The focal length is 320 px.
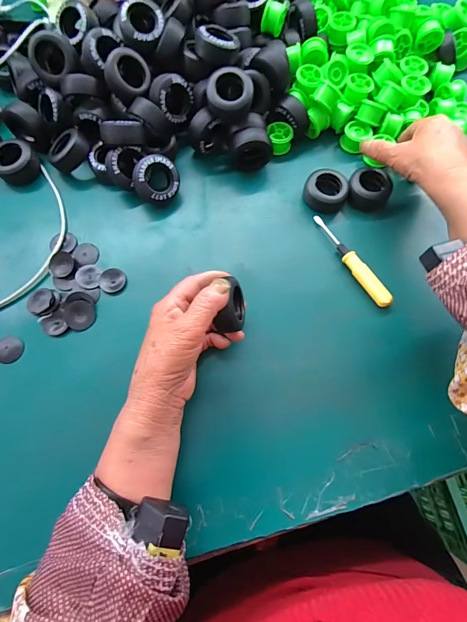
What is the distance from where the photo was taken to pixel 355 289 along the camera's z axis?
1.149ft

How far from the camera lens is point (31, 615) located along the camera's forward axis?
0.619 ft

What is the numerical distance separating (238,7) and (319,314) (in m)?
0.37

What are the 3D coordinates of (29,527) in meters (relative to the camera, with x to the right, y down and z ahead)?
(-0.189, 0.200, 0.299)

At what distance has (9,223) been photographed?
0.36m

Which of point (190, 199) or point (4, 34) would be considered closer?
point (190, 199)

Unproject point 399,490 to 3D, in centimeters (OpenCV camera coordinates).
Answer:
(14.7, 15.9, 28.6)

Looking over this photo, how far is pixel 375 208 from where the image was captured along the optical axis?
1.254 ft

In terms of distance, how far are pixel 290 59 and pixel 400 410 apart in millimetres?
421

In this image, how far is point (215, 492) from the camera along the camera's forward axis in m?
0.28

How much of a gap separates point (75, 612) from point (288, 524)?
0.525ft

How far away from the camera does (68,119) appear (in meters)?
0.38

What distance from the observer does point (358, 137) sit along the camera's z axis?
0.40m

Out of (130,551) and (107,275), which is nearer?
(130,551)

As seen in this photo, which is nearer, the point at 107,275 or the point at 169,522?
the point at 169,522

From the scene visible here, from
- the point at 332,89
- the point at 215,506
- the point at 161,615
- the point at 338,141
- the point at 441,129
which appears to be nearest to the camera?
the point at 161,615

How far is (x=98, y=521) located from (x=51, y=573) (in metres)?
0.04

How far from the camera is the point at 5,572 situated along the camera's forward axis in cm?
25.6

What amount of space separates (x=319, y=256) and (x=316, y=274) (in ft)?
0.07

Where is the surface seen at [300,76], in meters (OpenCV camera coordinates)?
(0.082, -0.286, 0.395)

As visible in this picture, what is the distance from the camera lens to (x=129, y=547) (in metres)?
0.20

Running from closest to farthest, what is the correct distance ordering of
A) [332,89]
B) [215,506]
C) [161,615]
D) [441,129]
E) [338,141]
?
[161,615] < [215,506] < [441,129] < [332,89] < [338,141]

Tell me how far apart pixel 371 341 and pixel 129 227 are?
293mm
